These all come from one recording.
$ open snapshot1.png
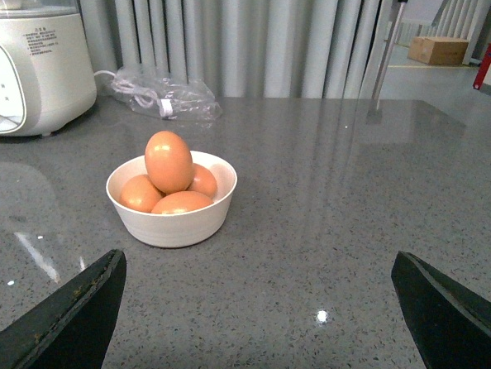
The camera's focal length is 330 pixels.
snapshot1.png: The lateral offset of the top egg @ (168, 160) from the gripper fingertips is 5.9 centimetres to the left.
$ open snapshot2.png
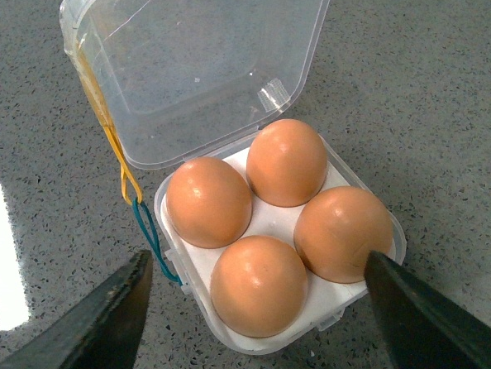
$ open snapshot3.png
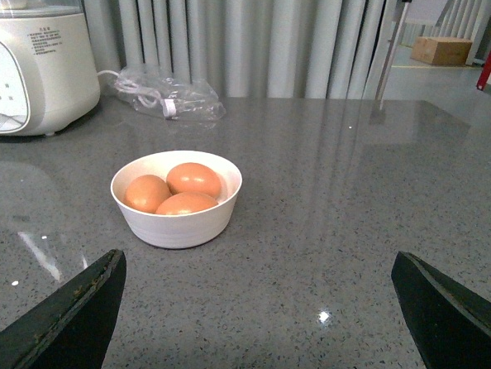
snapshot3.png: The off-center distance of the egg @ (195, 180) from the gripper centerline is 4.0 centimetres to the left.
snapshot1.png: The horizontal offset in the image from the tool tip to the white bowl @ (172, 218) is 5.2 centimetres to the left.
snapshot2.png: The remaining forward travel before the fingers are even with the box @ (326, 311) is 2.0 centimetres.
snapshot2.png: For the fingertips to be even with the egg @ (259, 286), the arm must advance 1.5 centimetres.
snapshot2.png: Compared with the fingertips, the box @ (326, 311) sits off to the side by 3.5 centimetres to the right.
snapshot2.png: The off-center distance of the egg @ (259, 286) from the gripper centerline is 0.4 centimetres to the right.
